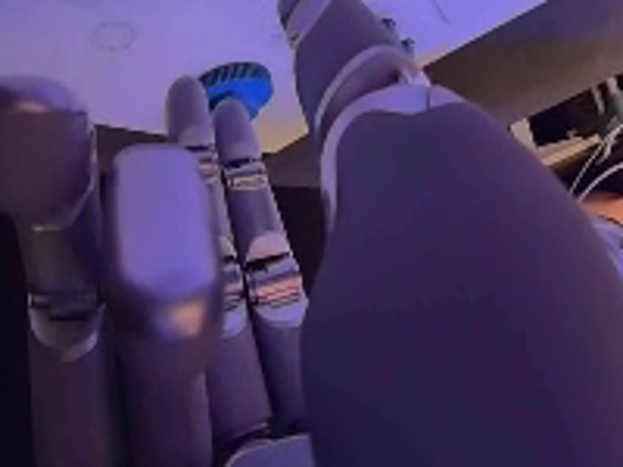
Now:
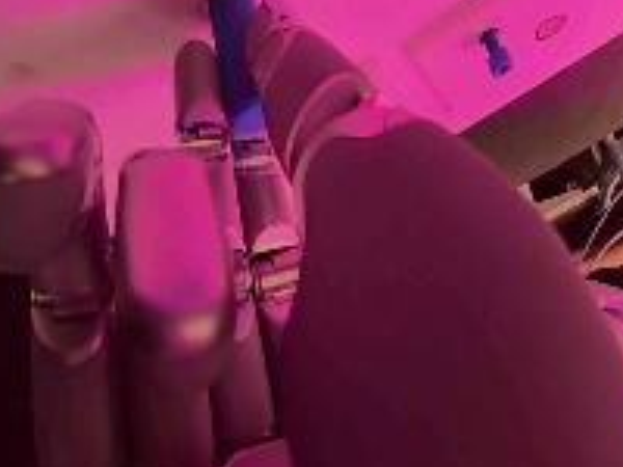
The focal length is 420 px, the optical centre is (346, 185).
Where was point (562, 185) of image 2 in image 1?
[563, 130]
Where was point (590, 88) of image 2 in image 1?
[588, 21]
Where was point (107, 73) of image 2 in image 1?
out of view
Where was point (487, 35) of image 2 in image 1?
out of view
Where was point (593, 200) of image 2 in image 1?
[593, 149]
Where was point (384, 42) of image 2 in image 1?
out of view
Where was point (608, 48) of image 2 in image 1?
out of view
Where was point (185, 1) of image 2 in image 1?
out of view
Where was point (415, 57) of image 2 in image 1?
out of view
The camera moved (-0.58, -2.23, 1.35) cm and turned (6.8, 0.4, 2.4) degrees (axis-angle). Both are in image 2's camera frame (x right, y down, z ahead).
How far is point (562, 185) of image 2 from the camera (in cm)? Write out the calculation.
Same point in image 1: (563, 130)
Lens distortion: too large to triangulate
Depth ≈ 161.9 cm
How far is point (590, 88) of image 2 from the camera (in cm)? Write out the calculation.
Same point in image 1: (588, 21)
Lens distortion: too large to triangulate
Depth ≈ 39.8 cm
